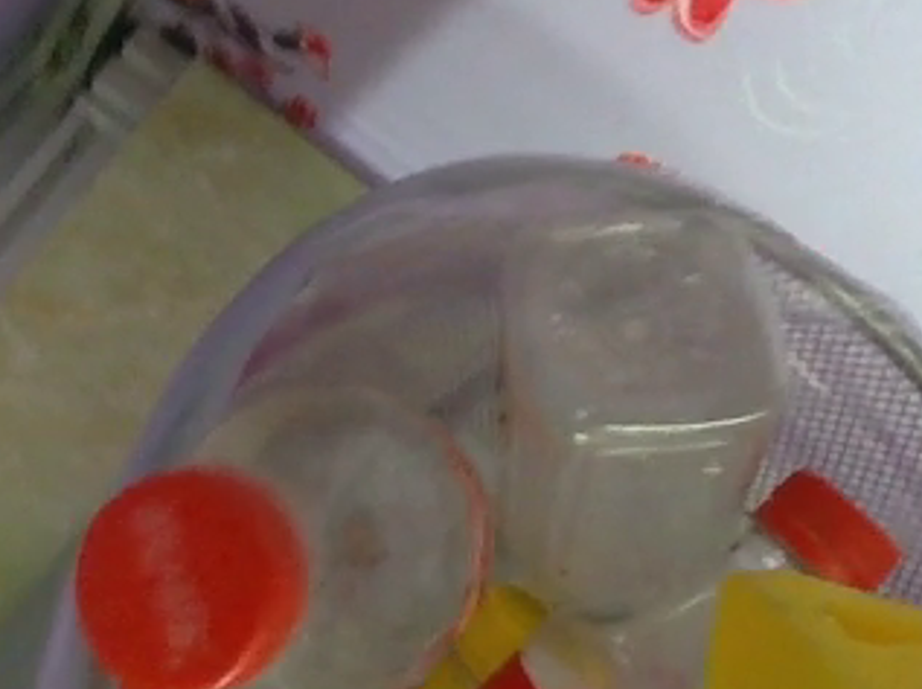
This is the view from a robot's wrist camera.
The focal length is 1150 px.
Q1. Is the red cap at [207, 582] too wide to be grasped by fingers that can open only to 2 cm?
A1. Yes

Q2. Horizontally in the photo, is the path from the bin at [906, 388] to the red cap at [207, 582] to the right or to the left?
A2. Left

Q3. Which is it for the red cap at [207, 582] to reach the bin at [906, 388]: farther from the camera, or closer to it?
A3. Farther

